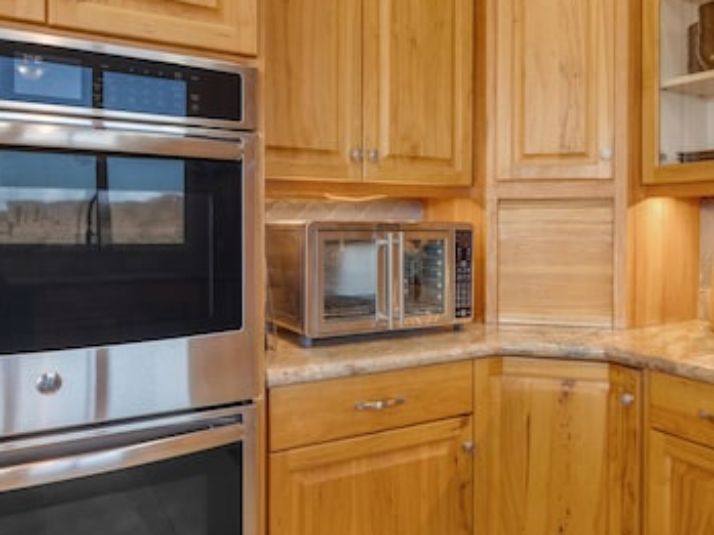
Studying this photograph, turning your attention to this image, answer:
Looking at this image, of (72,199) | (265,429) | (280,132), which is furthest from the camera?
(280,132)

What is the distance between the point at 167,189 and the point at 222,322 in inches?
11.5

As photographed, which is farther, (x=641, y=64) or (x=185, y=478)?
(x=641, y=64)

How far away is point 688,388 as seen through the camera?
1.48 metres

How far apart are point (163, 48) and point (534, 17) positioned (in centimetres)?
121

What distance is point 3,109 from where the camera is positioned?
44.1 inches

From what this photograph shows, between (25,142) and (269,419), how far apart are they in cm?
76

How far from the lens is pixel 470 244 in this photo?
1885 mm

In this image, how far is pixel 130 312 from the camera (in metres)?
1.25

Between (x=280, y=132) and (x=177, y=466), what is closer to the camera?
(x=177, y=466)

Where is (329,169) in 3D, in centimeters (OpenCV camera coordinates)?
(-8, -29, 188)

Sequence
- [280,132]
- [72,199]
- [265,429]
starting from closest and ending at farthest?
[72,199]
[265,429]
[280,132]

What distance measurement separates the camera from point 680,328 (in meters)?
1.91

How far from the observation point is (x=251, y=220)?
4.44 feet

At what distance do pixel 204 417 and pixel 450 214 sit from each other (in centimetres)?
118

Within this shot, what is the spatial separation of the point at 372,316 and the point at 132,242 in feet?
2.40

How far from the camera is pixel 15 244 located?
1140 mm

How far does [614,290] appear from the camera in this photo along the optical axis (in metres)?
1.92

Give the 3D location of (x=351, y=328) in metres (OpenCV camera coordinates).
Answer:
(-0.01, 0.16, 1.74)

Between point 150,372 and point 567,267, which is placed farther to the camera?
point 567,267

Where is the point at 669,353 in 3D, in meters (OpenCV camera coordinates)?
(0.79, 0.22, 1.57)

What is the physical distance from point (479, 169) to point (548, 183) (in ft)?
0.76

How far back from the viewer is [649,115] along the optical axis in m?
1.87
